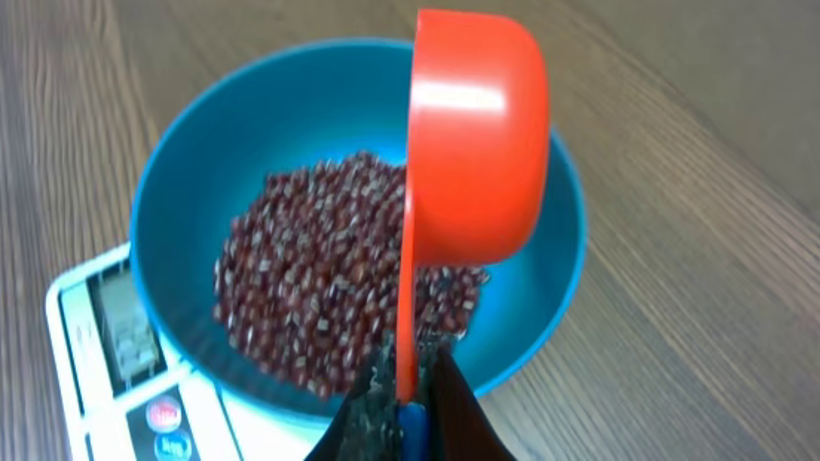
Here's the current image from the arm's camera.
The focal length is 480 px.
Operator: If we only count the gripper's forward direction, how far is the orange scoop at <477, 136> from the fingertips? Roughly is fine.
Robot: 2cm
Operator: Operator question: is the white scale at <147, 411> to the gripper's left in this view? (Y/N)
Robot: Y
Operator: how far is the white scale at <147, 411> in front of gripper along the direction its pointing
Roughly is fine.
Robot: 8cm
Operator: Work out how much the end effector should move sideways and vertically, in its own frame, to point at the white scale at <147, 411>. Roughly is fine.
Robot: Left 12cm, down 10cm
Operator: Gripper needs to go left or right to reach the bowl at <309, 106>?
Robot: Left
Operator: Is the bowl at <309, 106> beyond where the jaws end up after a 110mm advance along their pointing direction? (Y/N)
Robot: Y
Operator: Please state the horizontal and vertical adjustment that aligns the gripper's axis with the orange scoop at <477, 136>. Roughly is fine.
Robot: Right 1cm, up 4cm
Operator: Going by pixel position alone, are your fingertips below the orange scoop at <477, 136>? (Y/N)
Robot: Y
